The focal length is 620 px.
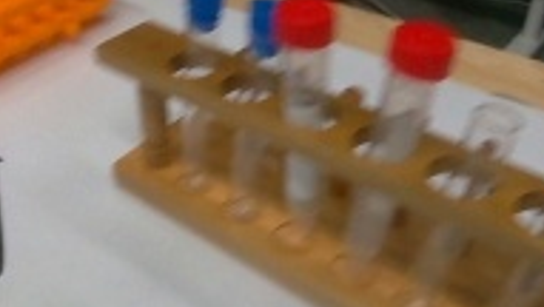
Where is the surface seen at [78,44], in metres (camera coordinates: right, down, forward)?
(-0.142, -0.080, 0.442)

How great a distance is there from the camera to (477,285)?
0.872ft

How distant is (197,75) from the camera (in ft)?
0.844

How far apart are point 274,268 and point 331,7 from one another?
4.89 inches

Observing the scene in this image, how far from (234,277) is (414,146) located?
11.0 centimetres

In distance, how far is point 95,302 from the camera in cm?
26.9

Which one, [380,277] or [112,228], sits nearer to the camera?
[380,277]

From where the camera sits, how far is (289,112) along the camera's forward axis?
0.229 meters

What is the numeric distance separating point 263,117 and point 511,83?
283mm

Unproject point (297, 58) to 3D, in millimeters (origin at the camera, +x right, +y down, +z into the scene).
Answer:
(8, -32, 207)

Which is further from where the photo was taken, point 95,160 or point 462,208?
point 95,160

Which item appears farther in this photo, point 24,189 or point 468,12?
point 468,12

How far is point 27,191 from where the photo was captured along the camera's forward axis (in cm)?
32.1

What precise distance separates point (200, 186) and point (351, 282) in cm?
8.9

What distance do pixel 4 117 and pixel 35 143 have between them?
1.44 inches

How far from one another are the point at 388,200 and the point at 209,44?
0.307ft

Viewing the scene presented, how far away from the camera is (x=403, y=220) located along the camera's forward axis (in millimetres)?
291

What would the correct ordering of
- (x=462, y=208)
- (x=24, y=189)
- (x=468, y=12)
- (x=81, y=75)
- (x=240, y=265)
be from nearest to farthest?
(x=462, y=208)
(x=240, y=265)
(x=24, y=189)
(x=81, y=75)
(x=468, y=12)

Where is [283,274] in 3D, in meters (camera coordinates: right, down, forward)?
(0.004, 0.053, 0.274)

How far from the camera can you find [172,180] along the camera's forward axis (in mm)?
309

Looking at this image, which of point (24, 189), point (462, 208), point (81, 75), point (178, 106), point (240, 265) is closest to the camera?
point (462, 208)

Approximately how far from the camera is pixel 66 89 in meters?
0.396

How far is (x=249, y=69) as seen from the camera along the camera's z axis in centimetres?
24.3
